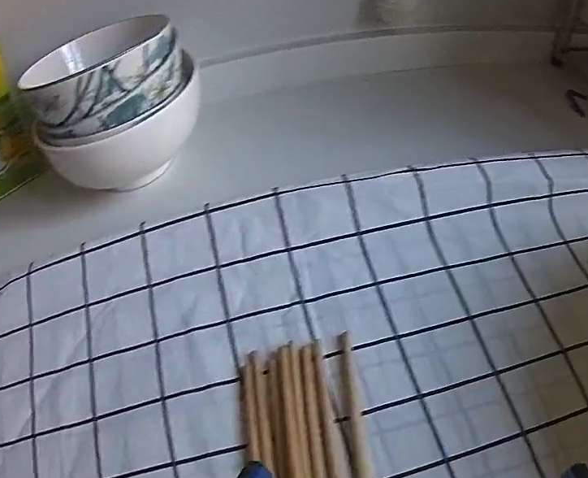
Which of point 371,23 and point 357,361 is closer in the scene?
point 357,361

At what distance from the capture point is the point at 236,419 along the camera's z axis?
0.849ft

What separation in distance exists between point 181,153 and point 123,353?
189 mm

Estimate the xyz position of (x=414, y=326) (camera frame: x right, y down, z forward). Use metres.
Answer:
(0.071, 0.051, 0.285)

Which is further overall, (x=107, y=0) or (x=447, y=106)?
(x=447, y=106)

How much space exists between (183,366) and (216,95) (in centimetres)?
27.2

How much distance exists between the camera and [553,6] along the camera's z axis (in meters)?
0.44

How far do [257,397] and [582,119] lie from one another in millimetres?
394

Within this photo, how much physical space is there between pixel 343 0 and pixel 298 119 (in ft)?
0.40

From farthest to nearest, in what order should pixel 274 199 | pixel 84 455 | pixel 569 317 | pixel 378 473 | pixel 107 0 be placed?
1. pixel 107 0
2. pixel 274 199
3. pixel 569 317
4. pixel 84 455
5. pixel 378 473

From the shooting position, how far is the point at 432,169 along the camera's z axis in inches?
13.18

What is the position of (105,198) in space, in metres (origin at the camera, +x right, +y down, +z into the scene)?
(-0.159, -0.039, 0.396)

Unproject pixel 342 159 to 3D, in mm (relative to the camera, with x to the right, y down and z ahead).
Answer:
(37, -63, 394)

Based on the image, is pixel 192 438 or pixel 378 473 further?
pixel 192 438

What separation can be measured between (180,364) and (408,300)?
0.14 metres

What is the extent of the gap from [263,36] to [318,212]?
0.686 ft

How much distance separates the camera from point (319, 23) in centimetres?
43.9

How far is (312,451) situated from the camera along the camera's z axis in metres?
0.24

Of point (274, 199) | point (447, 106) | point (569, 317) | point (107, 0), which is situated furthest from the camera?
point (447, 106)

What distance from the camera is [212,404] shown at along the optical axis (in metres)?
0.27

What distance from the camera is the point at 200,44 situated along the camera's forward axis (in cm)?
42.9

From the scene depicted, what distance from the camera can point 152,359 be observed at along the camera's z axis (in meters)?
0.29

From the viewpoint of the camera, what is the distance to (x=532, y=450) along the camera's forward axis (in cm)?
22.6
